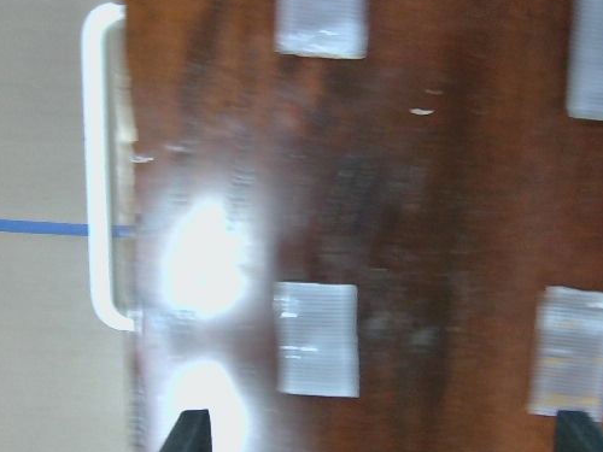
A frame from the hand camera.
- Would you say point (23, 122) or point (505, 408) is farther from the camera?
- point (23, 122)
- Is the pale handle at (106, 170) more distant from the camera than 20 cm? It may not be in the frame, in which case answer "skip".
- yes
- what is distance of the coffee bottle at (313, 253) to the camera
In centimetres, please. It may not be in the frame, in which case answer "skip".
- skip
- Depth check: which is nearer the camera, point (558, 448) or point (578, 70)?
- point (558, 448)
